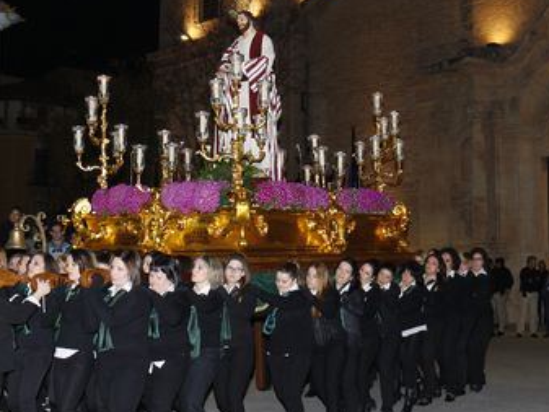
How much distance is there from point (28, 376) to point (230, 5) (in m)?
27.5

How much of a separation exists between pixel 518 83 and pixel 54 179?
32.5 m

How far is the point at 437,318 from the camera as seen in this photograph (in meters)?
10.9

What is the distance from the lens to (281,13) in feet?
104

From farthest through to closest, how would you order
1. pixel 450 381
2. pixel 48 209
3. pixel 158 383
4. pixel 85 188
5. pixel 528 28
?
pixel 48 209 > pixel 85 188 > pixel 528 28 > pixel 450 381 > pixel 158 383

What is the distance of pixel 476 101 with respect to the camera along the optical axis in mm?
25797

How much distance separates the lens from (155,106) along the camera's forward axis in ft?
113

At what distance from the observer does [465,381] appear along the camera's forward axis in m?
11.4

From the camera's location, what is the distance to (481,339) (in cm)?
1150

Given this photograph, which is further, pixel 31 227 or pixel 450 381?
pixel 31 227

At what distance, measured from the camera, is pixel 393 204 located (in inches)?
589

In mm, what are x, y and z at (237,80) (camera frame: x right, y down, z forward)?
(-513, -1717, 11943)

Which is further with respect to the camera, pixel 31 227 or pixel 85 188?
pixel 85 188

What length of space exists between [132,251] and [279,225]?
487 cm

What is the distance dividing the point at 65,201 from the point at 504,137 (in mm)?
26103

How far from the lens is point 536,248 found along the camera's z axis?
25312mm

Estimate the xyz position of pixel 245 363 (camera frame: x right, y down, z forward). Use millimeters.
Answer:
(-269, 1428, 8012)

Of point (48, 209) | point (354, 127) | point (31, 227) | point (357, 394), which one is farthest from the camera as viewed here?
point (48, 209)

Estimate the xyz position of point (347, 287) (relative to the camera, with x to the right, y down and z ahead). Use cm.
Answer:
(75, 84, 918)

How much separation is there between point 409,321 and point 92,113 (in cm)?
574

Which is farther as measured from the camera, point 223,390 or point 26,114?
point 26,114

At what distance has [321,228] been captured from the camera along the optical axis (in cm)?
1274

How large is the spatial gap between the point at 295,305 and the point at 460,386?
3898mm
